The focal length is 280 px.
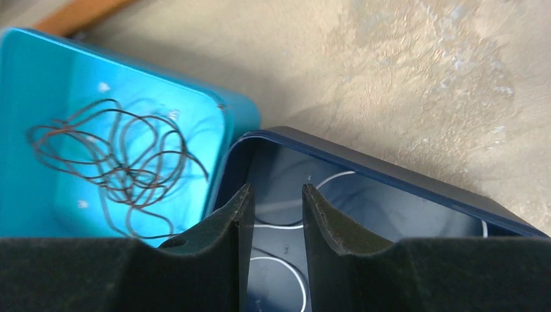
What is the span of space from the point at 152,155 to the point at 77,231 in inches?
5.46

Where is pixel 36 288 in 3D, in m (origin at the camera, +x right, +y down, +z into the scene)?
(-0.027, 0.014, 0.031)

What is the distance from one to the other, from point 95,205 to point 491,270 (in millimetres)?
314

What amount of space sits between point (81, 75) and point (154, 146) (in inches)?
3.71

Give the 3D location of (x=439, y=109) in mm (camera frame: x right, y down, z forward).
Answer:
(105, -34, 185)

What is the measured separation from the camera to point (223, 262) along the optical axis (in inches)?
2.71

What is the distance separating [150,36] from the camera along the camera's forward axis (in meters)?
0.229

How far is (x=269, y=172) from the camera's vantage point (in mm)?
219

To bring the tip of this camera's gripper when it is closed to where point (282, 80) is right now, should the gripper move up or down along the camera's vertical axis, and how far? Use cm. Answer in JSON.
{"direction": "up", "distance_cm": 7.4}

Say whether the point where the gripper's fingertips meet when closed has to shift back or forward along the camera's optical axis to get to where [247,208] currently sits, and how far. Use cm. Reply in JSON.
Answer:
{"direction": "back", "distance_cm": 3.9}

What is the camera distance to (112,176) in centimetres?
25.7

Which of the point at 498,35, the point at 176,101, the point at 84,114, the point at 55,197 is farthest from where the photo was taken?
the point at 55,197

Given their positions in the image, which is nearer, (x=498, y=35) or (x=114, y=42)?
(x=498, y=35)

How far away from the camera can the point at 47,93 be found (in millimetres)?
237

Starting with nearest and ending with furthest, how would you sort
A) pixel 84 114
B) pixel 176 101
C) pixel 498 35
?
pixel 498 35
pixel 176 101
pixel 84 114

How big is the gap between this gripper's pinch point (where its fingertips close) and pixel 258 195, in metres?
0.078

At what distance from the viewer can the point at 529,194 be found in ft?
0.588

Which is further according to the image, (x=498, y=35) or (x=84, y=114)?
(x=84, y=114)

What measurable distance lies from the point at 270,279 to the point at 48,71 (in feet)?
0.827

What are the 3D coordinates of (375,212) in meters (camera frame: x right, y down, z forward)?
(0.069, 0.038, 0.204)

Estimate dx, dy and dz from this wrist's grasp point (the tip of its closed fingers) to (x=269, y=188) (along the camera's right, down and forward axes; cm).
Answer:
(-0.7, 0.6, 7.2)

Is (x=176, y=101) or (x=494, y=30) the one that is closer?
(x=494, y=30)

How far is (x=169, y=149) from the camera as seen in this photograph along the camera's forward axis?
0.238 meters

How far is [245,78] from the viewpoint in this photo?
0.704 ft

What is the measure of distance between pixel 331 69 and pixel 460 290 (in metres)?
0.185

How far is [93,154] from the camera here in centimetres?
25.8

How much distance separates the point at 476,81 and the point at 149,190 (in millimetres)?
262
